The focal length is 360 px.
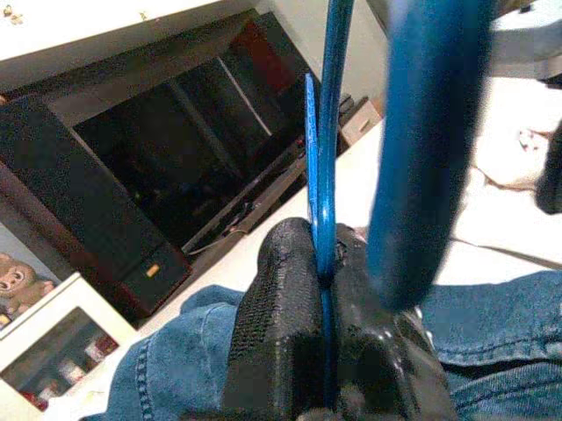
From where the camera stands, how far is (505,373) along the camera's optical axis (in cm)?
15.5

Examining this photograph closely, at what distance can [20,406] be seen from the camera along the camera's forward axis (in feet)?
3.068

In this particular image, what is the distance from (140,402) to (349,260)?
0.255 m

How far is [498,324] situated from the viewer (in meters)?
0.179

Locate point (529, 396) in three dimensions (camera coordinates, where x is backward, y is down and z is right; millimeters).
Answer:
(-145, 76, 101)

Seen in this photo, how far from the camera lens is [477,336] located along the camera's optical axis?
0.613 feet

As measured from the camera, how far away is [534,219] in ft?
0.777

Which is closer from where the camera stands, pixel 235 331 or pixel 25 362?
pixel 235 331

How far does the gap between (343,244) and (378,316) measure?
0.061 ft

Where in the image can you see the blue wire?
[326,175]

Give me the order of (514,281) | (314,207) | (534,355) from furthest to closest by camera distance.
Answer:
(514,281) → (534,355) → (314,207)

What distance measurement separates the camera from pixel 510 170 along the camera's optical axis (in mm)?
262

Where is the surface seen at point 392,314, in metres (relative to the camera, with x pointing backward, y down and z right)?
(-0.066, 0.019, 0.020)

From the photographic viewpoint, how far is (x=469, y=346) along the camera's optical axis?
0.603 feet

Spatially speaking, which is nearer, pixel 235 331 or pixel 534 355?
pixel 235 331

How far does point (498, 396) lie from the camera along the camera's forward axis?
5.99 inches

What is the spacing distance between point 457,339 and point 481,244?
8.7 centimetres

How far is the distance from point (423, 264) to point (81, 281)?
123.3cm
